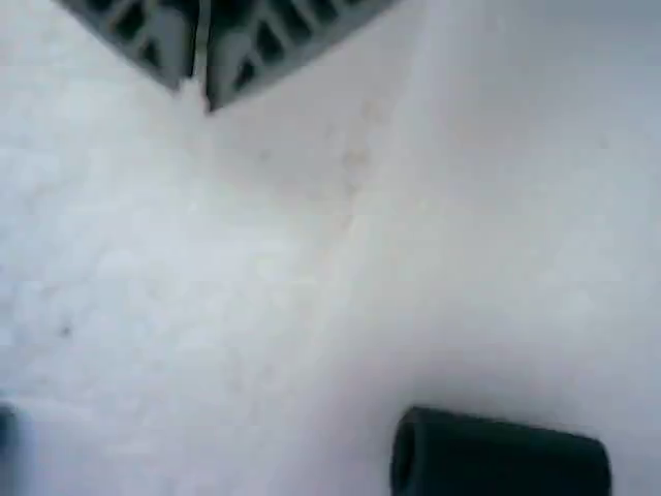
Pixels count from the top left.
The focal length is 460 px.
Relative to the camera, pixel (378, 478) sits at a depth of 164 millimeters.
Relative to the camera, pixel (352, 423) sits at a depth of 169 millimeters.
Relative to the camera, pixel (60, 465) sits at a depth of 162 millimeters.
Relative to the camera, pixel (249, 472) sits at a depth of 163 millimeters.
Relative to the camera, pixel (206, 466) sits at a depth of 164 millimeters.
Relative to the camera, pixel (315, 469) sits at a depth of 164 millimeters.
